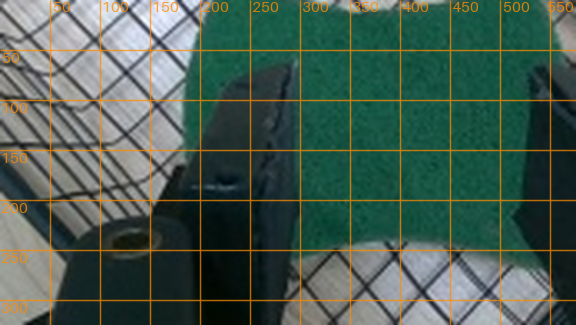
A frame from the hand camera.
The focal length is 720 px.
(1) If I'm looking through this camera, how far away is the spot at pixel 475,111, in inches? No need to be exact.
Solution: About 7 inches
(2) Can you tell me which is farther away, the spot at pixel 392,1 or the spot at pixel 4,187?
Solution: The spot at pixel 392,1
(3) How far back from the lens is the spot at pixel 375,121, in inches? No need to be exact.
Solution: About 7 inches
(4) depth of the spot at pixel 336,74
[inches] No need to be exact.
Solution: About 7 inches
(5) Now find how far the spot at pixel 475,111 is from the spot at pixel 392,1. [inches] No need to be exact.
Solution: About 2 inches
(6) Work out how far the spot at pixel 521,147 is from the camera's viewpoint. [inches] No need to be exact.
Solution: About 7 inches
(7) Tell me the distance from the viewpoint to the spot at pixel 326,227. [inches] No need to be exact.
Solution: About 7 inches
